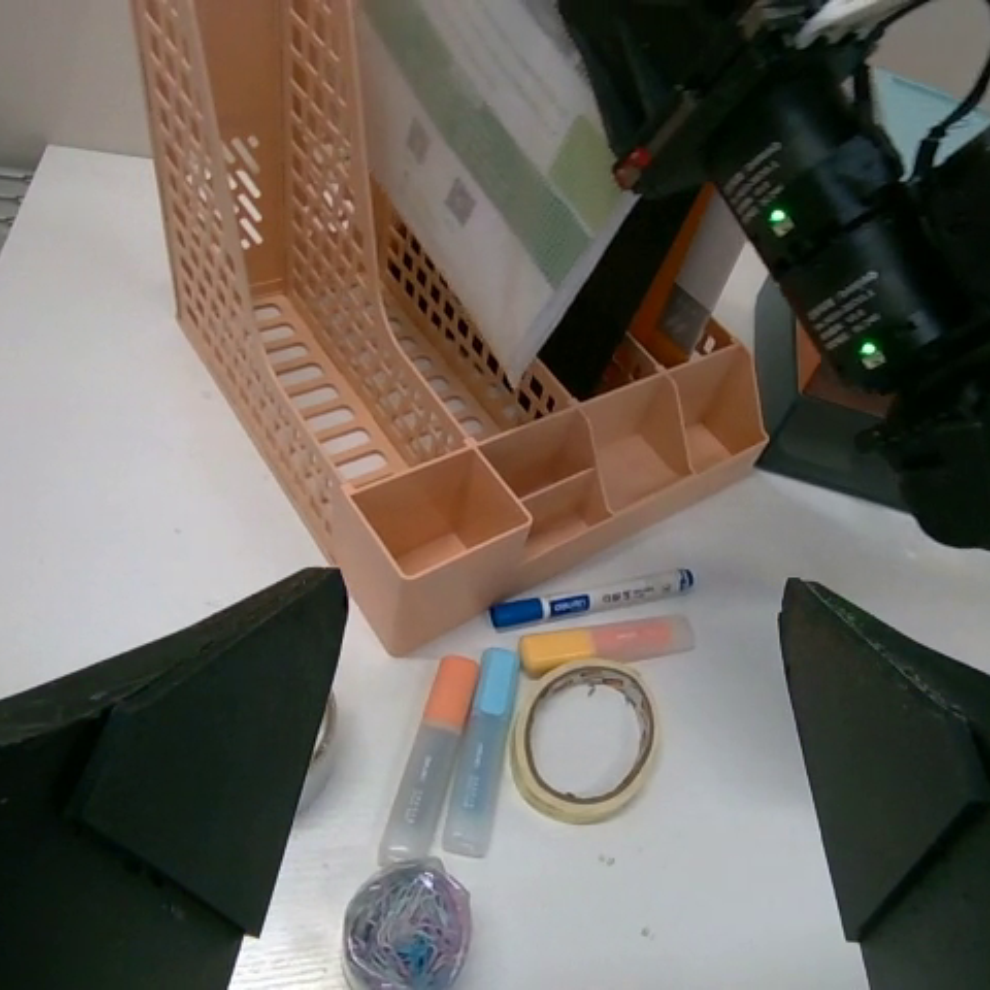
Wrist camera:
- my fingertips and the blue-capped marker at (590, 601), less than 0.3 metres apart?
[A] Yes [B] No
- B
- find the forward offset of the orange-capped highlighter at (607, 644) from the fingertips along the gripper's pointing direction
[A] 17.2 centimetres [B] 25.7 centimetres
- A
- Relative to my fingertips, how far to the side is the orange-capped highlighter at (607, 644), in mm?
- Right 15 millimetres.
